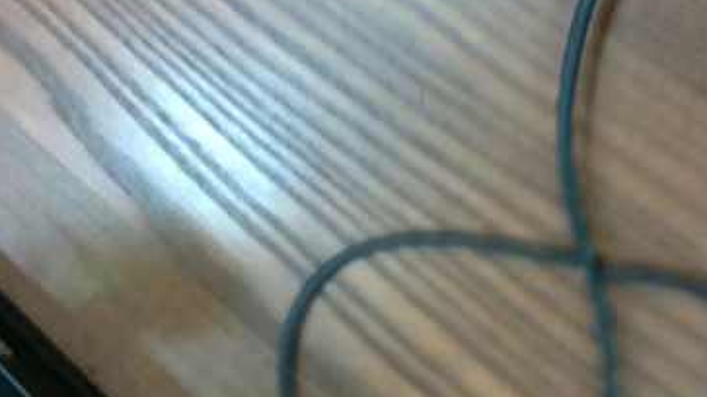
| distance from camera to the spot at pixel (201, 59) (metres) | 0.215 |
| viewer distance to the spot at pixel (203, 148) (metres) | 0.222 |
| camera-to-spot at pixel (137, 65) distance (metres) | 0.229 |
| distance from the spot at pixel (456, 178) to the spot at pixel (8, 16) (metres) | 0.196 |
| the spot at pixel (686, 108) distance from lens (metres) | 0.151 |
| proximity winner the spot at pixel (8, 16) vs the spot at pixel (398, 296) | spot at pixel (398, 296) |
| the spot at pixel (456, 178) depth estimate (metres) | 0.182 |
